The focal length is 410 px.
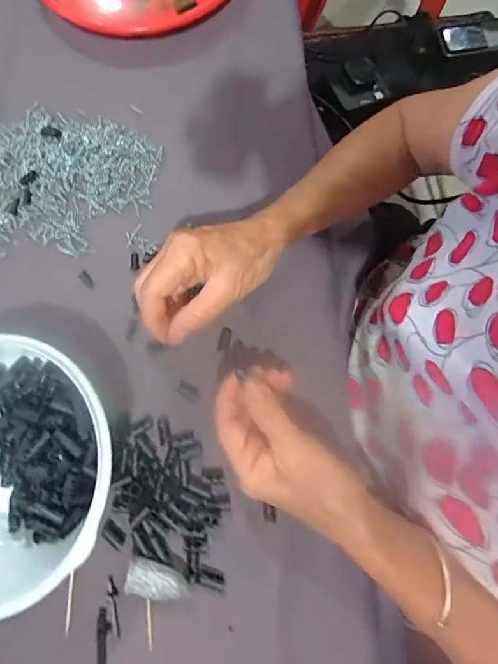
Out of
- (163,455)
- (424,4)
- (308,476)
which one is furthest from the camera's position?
(424,4)

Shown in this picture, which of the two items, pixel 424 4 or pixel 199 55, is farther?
pixel 424 4

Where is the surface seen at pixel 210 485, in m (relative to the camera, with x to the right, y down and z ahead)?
(-0.039, 0.111, 0.373)

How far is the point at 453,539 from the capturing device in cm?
34.7

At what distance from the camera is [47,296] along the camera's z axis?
377 millimetres

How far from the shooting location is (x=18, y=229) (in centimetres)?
35.3

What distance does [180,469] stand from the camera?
1.213 feet

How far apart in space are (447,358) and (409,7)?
40.04 inches

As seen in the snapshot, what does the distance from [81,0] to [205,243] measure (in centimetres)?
35.3

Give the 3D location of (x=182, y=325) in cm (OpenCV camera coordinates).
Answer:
(-5.1, -0.9, 29.8)

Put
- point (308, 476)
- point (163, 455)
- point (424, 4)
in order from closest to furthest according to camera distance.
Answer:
point (308, 476) → point (163, 455) → point (424, 4)

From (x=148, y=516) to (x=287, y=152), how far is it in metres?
0.340

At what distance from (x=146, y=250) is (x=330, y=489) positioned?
227mm

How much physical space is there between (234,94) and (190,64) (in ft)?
0.186

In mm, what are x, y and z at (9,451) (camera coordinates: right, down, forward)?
(-196, 90, 338)

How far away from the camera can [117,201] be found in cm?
36.7

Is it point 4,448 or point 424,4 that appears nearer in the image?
point 4,448

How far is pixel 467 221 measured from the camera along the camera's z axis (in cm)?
32.5

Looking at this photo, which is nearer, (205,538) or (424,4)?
(205,538)

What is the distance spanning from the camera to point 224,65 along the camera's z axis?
1.261 ft

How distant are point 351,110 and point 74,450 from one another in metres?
0.534

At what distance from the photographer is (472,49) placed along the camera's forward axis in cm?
56.0

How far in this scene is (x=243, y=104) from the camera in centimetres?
38.9
